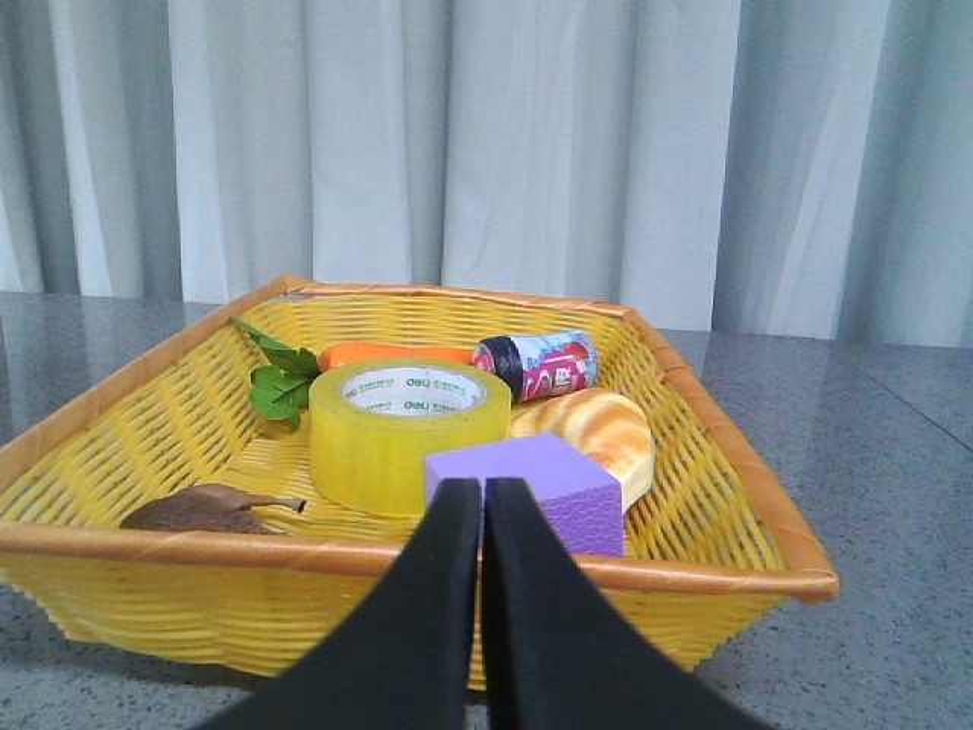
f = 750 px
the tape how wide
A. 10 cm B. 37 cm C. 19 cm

A.

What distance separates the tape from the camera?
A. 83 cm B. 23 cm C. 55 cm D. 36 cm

D.

